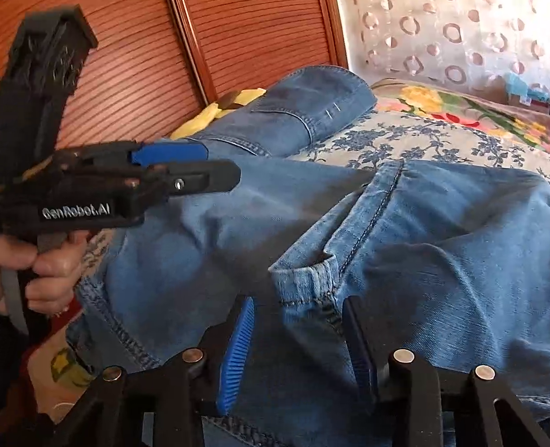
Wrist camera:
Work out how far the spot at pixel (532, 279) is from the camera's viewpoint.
111 mm
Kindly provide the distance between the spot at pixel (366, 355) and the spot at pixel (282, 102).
335 mm
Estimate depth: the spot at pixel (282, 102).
349 mm
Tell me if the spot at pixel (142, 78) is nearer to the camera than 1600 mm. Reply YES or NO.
YES
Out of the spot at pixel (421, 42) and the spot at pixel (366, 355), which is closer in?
the spot at pixel (366, 355)
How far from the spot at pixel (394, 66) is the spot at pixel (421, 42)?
324 mm
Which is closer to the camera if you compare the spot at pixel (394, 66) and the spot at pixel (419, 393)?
the spot at pixel (419, 393)
